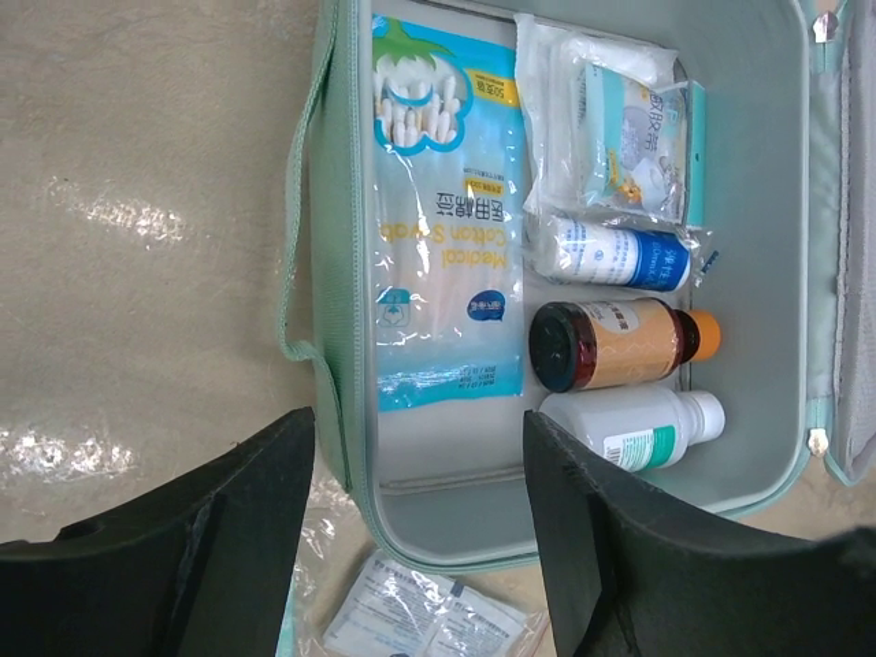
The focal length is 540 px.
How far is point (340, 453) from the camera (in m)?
0.202
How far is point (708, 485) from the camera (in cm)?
25.9
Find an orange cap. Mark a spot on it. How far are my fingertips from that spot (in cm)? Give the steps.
Where the fingertips would meet: at (417, 421), depth ≈ 14.8 cm
Orange cap: at (706, 325), depth ≈ 28.5 cm
Forward = object depth - fingertip depth = 28.5 - 14.8 = 13.7 cm
Right of the fingertips ≈ 14.8 cm
Down from the fingertips ≈ -2.9 cm
Straight-line distance = sqrt(forward^2 + right^2 + down^2) = sqrt(13.7^2 + 14.8^2 + (-2.9)^2) = 20.4 cm
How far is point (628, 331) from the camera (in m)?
0.254
